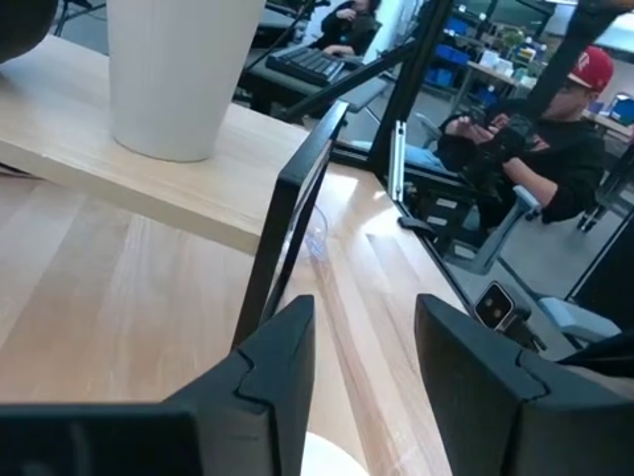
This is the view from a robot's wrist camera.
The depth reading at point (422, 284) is 51 cm.
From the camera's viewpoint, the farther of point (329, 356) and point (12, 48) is point (329, 356).
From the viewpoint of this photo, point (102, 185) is 20 cm away.
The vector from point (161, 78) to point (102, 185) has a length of 6 cm.
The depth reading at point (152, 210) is 20 cm.
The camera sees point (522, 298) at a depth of 45 cm.
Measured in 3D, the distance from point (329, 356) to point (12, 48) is 29 cm.
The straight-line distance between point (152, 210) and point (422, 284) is 38 cm.
